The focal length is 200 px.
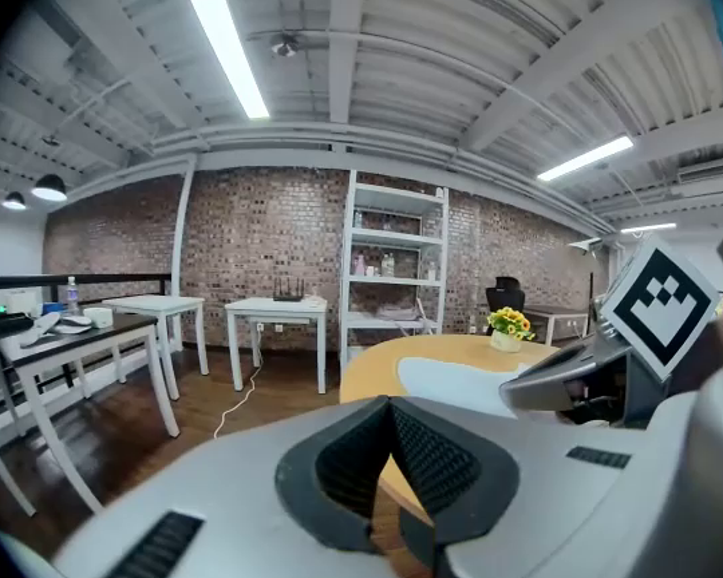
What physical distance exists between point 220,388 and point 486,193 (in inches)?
161.77

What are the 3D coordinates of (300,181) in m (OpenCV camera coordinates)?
(-0.777, -1.338, 2.344)

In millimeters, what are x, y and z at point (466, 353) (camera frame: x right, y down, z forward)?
(397, 250, 688)

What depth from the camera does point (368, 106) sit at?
73.86 inches

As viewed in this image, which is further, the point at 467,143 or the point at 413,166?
the point at 413,166

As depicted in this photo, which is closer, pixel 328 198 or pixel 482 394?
pixel 482 394

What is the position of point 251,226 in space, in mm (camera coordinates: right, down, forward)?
(-1362, -761, 2318)

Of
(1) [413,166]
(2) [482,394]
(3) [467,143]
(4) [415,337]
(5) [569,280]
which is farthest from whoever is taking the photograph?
(5) [569,280]

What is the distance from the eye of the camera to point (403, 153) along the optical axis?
7.115 ft

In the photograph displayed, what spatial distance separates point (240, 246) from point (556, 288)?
5280 mm

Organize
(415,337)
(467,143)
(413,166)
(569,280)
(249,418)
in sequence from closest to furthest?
(415,337) → (249,418) → (467,143) → (413,166) → (569,280)

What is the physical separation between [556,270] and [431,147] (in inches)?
130.18

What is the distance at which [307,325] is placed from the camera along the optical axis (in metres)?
2.445

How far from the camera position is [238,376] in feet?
5.131

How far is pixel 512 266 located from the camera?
2.732 meters

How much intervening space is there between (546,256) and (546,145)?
2.030 metres

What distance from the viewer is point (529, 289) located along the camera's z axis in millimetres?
2800

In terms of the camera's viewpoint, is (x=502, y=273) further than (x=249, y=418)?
Yes

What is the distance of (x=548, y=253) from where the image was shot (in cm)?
284.4

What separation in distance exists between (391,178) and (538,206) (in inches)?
111.65

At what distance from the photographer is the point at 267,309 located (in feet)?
5.027

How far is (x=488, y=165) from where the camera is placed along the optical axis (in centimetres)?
205.6

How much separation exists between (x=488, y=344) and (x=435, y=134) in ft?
9.104
